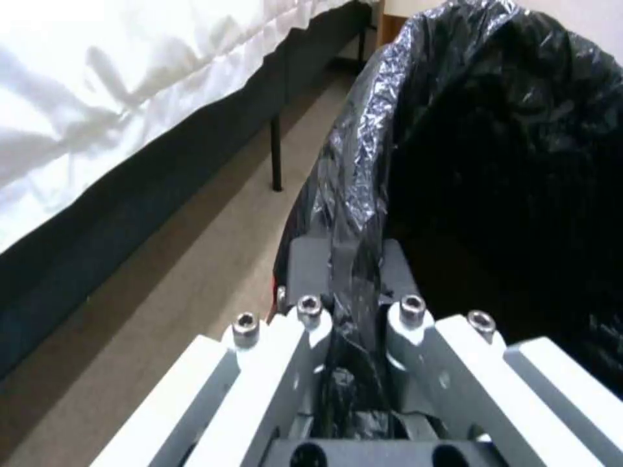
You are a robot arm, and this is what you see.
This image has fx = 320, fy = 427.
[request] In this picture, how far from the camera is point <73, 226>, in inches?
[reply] 12.9 in.
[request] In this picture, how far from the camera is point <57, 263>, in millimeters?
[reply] 321 mm.
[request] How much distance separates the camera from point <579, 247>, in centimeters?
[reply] 19.3 cm.
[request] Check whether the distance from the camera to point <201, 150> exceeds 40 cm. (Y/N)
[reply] Y.
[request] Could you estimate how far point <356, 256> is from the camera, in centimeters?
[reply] 9.6 cm.
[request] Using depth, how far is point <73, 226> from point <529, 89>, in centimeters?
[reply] 39.9 cm.
